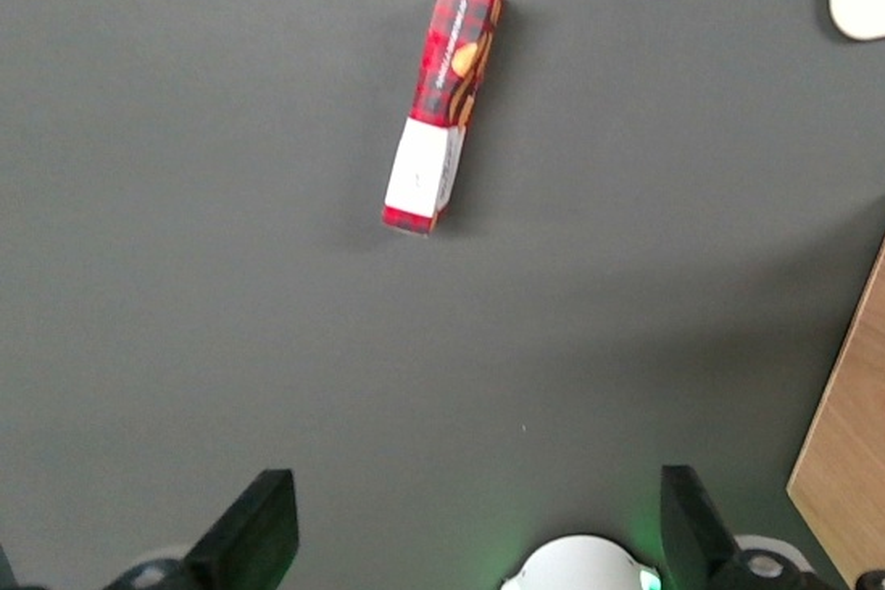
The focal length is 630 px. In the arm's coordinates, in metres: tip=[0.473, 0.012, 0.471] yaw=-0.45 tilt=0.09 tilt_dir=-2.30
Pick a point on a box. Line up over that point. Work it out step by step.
Box: at (468, 8)
Where the gripper would land: (516, 206)
Gap right in the picture ≈ -0.033 m
Gap up in the picture ≈ 0.168 m
Picture right, in the arm's axes = (cos(yaw), sin(yaw)) = (cos(-0.45), sin(-0.45)) = (0.900, -0.435)
Picture up, in the arm's axes = (-sin(yaw), cos(yaw)) = (0.435, 0.900)
Move = gap right * picture right + gap up * picture up = -0.033 * (0.900, -0.435) + 0.168 * (0.435, 0.900) = (0.043, 0.166) m
Target = tip + move = (0.473, 0.012) + (0.043, 0.166) = (0.516, 0.178) m
Distance to move = sqrt(0.043^2 + 0.166^2) = 0.171 m
Lined up before the move (within 0.02 m)? 0.171 >= 0.02, so no
